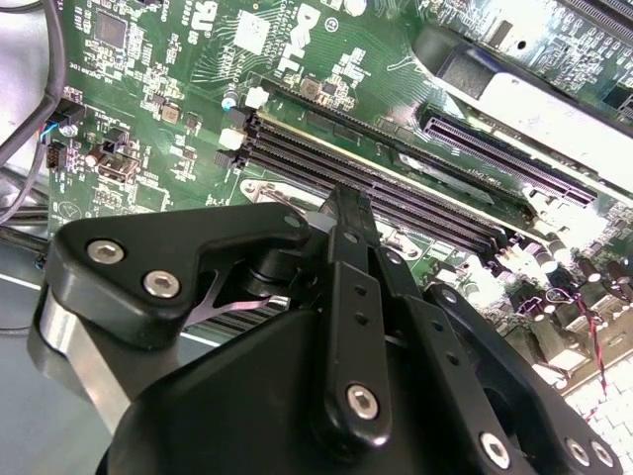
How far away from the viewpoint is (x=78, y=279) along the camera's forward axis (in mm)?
66

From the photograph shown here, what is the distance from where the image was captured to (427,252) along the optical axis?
0.21m

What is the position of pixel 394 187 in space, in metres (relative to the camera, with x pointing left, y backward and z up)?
(-0.038, -0.189, 0.023)

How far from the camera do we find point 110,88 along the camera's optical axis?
0.556ft

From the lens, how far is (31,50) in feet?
0.57

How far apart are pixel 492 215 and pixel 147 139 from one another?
0.516ft

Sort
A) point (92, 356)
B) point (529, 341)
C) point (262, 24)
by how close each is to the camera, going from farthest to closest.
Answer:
point (529, 341), point (262, 24), point (92, 356)

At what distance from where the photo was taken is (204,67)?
0.16 m

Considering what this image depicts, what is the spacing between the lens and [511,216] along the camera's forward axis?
0.557ft

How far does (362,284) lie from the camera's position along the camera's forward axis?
9.5cm

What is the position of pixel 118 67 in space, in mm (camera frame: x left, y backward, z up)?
(83, -164, 71)

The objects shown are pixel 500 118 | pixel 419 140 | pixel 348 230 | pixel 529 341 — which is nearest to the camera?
pixel 500 118

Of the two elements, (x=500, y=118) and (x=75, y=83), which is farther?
(x=75, y=83)

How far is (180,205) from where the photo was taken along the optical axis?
0.20 m

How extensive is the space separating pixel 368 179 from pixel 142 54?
11.0cm

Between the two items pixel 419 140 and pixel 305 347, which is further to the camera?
pixel 419 140

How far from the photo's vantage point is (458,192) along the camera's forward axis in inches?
6.41

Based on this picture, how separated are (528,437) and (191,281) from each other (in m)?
0.08

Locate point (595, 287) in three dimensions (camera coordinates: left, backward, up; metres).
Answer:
(-0.152, -0.210, -0.028)

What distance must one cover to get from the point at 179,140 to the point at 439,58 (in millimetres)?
126

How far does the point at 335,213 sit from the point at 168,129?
95mm

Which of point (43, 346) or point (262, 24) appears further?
point (262, 24)
